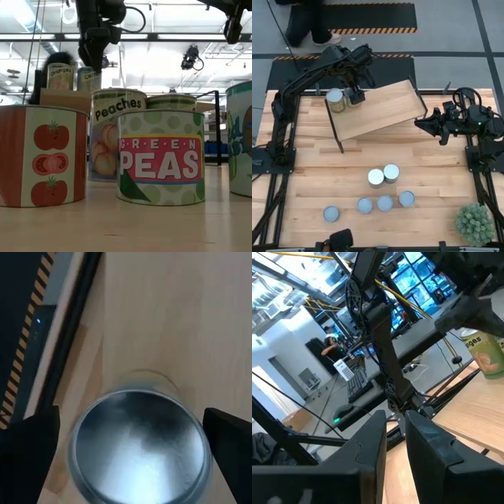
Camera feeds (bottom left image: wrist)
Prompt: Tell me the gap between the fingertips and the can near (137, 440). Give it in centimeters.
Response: 1.0 centimeters.

